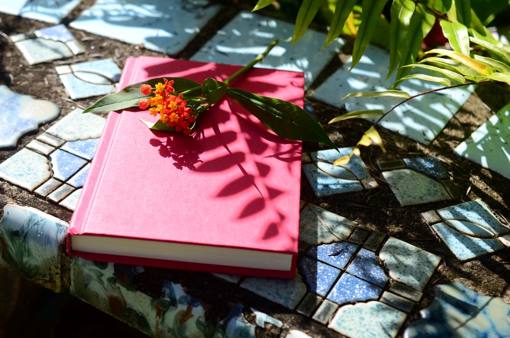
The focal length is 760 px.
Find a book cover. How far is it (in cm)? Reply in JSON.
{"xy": [194, 183], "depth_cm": 50.8}
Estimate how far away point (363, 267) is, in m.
0.500
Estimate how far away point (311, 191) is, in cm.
54.5
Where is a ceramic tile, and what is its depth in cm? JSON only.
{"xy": [260, 37], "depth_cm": 70.0}
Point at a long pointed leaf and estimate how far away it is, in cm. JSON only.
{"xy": [281, 117], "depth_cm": 54.8}
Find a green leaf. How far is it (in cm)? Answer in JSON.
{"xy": [136, 95], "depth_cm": 56.5}
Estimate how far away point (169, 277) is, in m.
0.488
